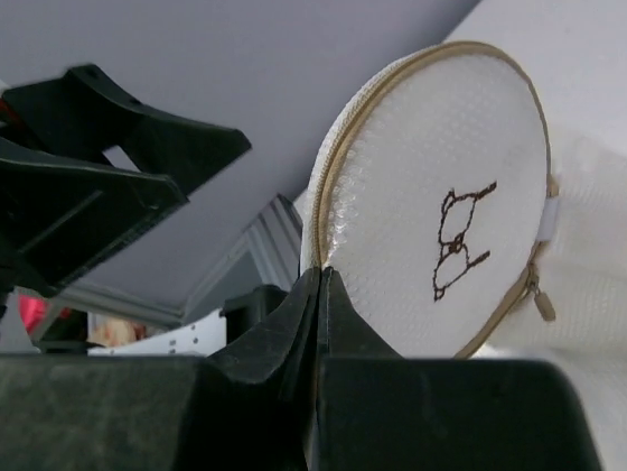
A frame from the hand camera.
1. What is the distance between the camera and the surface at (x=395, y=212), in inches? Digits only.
6.3
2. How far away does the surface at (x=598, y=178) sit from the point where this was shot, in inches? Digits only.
15.7
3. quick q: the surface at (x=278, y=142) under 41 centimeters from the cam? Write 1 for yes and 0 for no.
0
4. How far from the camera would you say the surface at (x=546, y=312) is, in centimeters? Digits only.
38.0
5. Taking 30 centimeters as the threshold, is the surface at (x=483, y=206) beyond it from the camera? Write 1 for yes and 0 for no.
0
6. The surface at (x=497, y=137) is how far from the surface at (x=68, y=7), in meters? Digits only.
0.492
